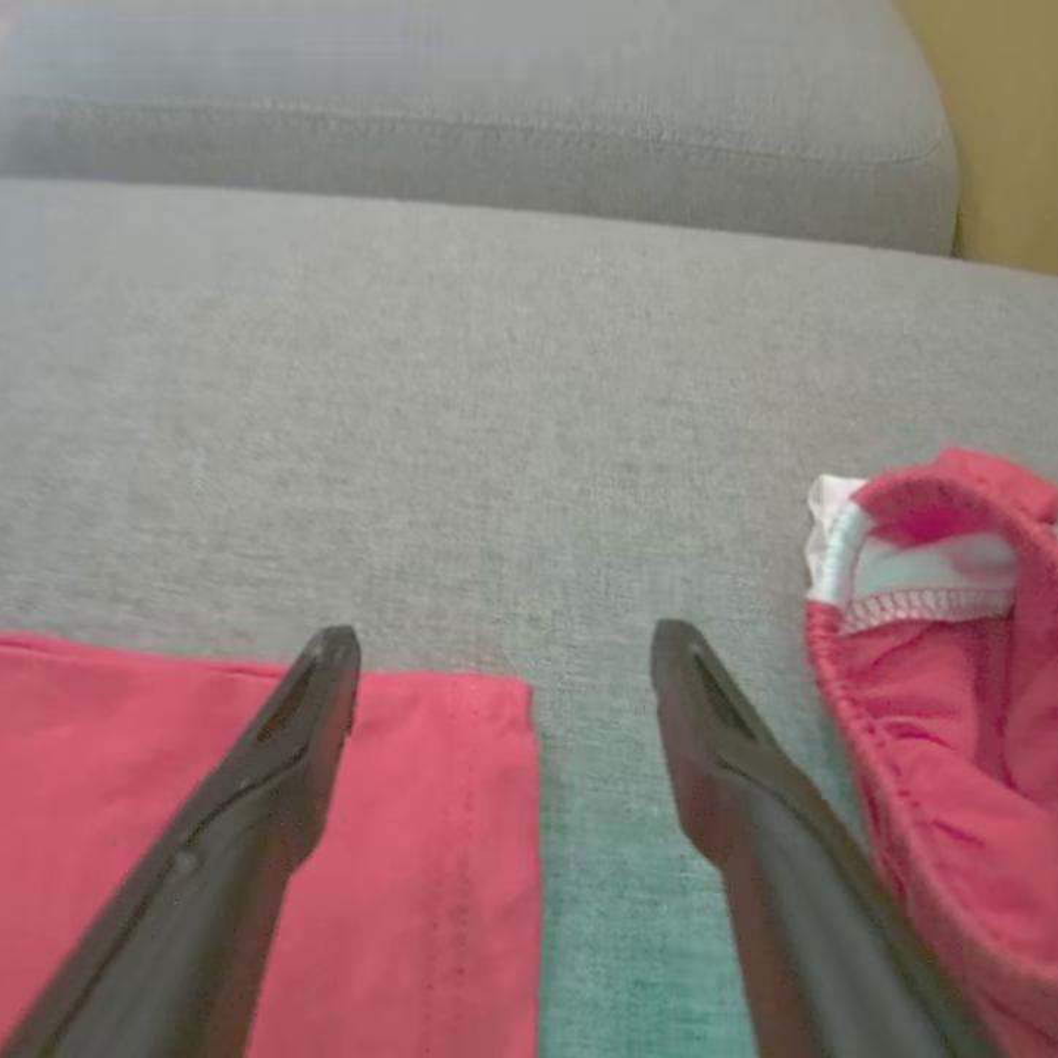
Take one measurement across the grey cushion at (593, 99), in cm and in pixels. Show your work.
Physical size ~ 50.2 cm
Edge pixels: (6, 51), (947, 129)
Size in the image = sqrt((947 - 6)**2 + (129 - 51)**2) = 944 px
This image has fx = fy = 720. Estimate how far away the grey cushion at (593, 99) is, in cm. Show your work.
Distance = focal length * physical size / size in the image = 720 * 50.2 / 944 = 38.3 cm
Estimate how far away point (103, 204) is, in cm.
23.9
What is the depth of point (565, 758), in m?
0.138
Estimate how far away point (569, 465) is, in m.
0.177
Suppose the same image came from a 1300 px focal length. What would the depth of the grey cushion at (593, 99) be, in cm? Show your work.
Distance = focal length * physical size / size in the image = 1300 * 50.2 / 944 = 69.1 cm
